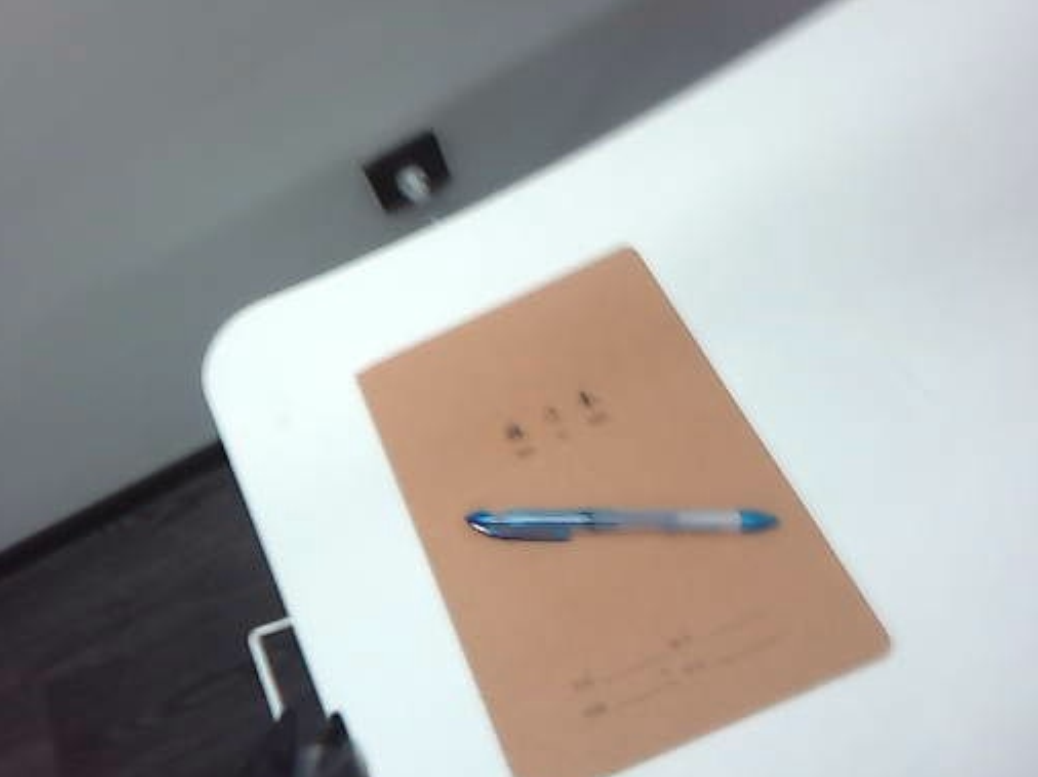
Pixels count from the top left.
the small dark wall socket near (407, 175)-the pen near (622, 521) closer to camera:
the pen
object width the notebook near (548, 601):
176 mm
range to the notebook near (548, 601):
456 mm
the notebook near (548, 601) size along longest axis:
249 mm
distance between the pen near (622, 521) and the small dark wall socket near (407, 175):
640 mm
